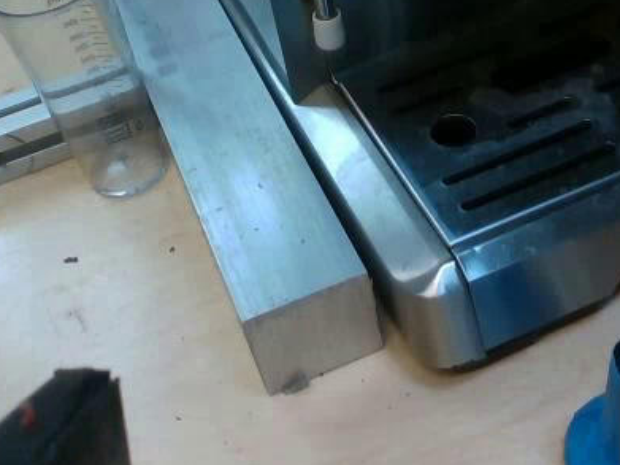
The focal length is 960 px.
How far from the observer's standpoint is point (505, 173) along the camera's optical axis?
0.373m

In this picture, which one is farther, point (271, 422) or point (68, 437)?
point (271, 422)

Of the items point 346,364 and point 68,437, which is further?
point 346,364

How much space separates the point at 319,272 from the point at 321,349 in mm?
37

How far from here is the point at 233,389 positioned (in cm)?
39.8

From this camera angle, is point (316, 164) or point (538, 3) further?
point (538, 3)

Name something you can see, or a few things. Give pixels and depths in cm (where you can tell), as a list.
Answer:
- metal block (227,178): 40.6 cm
- measuring glass (84,65)
- blue tamper (593,440): 33.8 cm

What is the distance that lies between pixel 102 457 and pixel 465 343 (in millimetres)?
265

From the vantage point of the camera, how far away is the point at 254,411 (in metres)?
0.390

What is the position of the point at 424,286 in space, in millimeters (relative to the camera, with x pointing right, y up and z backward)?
(42, -20, -350)

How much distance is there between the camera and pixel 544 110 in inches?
15.49

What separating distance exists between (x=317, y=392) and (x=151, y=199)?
5.81 inches

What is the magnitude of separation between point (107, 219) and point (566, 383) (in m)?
0.235

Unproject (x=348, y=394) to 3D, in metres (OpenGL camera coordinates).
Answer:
(0.015, -0.065, -0.387)

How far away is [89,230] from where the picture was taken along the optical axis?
1.553ft

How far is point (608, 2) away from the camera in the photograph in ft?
1.419

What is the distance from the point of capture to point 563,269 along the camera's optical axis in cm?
35.9

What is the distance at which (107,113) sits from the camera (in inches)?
17.65
